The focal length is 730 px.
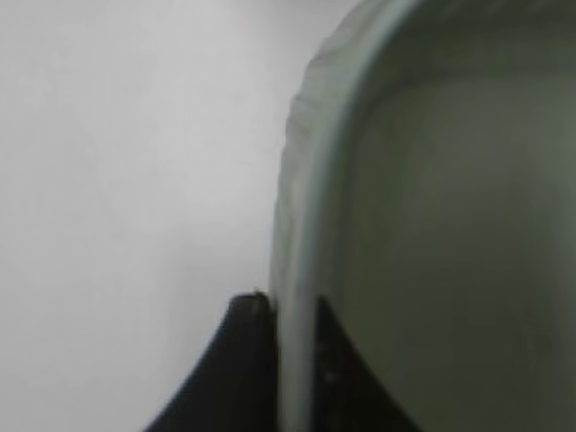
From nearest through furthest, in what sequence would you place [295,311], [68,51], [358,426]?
[358,426] < [295,311] < [68,51]

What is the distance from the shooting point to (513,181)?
0.19m

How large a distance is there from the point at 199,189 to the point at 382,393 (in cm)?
16.6

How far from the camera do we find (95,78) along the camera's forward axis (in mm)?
247

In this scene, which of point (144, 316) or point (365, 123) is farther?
point (144, 316)

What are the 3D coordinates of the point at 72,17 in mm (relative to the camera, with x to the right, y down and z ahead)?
(-74, -68, 246)

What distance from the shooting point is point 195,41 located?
0.803 ft

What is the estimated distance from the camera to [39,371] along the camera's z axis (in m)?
0.26

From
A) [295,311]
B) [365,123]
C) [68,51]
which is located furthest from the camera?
[68,51]

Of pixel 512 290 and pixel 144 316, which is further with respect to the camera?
pixel 144 316

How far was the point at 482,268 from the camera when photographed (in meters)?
0.19

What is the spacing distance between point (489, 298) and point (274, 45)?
0.361 feet

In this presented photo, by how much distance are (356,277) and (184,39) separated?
0.11 m

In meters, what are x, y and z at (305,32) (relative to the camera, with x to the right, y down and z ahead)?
(0.006, -0.062, 0.243)

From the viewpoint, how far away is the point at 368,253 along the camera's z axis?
18.0 cm

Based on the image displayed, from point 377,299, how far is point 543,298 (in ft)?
0.15

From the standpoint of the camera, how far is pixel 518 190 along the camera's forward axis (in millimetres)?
189

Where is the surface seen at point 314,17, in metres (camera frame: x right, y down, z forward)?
(0.009, -0.067, 0.243)

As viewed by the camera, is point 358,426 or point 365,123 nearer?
point 358,426

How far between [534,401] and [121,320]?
133 mm

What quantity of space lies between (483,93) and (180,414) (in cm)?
12.9

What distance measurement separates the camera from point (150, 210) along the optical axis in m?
0.25

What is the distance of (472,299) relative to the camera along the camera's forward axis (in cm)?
18.8
